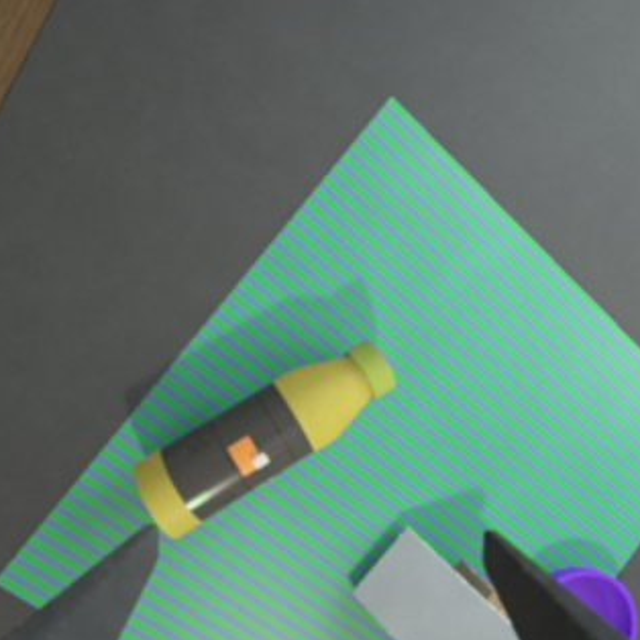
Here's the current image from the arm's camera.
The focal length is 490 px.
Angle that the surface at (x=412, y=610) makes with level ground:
41°
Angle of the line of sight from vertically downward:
14°
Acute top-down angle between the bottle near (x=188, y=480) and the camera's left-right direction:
29°
